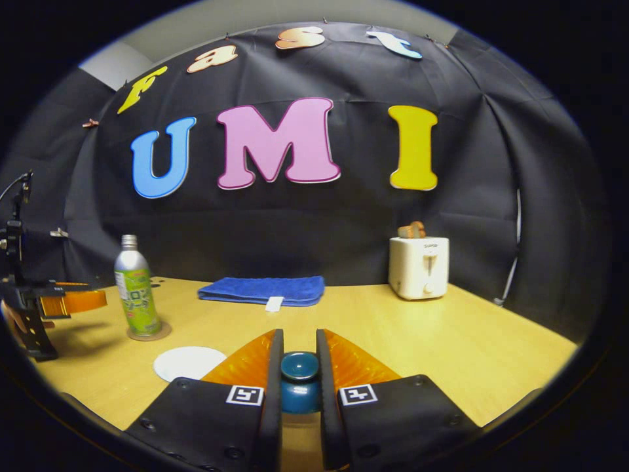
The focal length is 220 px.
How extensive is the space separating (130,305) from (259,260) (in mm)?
469

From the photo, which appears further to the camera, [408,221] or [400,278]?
[408,221]

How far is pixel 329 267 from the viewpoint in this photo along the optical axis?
676 mm

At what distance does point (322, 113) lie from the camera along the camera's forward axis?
1.831 feet

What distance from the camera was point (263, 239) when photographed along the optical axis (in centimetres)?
66.5

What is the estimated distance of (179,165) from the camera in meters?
0.588

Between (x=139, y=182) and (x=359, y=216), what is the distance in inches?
33.03

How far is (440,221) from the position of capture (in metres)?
0.598

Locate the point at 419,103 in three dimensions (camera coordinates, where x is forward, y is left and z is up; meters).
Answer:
(0.518, -0.378, 0.523)

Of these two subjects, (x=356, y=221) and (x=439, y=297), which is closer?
(x=439, y=297)

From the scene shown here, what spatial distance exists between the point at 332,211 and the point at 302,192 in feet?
0.371

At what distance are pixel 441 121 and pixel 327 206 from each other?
55.0 cm

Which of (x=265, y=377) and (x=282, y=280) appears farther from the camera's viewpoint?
(x=282, y=280)

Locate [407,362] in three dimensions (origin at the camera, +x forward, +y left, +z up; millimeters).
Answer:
(225, -138, -201)

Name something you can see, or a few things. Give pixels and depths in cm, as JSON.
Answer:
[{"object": "white toaster", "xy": [419, 265], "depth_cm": 45.9}, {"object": "wooden table", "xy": [435, 341], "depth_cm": 26.8}, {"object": "folded blue towel", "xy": [261, 290], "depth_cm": 58.1}, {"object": "teacup lid", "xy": [299, 373], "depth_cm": 8.4}, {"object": "bottle", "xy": [137, 288], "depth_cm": 24.6}]

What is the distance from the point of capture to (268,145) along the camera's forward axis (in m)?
0.590

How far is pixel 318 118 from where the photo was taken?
563mm

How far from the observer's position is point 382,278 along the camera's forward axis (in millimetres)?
672
